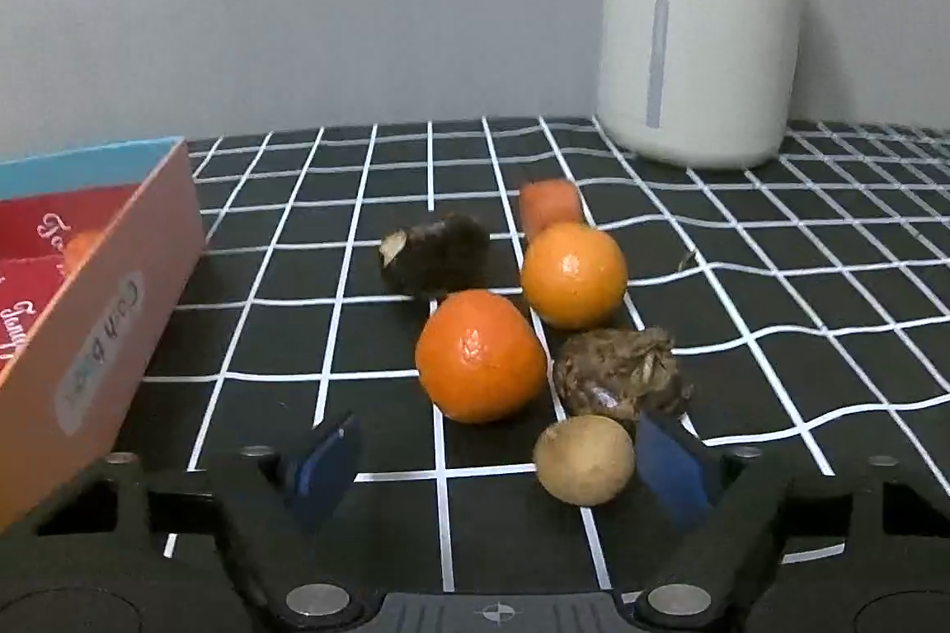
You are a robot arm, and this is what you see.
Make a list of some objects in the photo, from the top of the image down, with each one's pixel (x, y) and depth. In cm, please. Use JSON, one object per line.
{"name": "orange fruit", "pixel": [76, 250], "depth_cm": 22.7}
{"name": "brown dried mushroom", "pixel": [435, 257], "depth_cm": 23.0}
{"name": "orange fruit", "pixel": [574, 276], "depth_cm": 20.9}
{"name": "orange fruit", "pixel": [477, 358], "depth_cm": 16.8}
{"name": "brown dried mushroom", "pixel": [619, 374], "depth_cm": 17.0}
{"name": "small beige potato", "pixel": [586, 460], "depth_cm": 14.5}

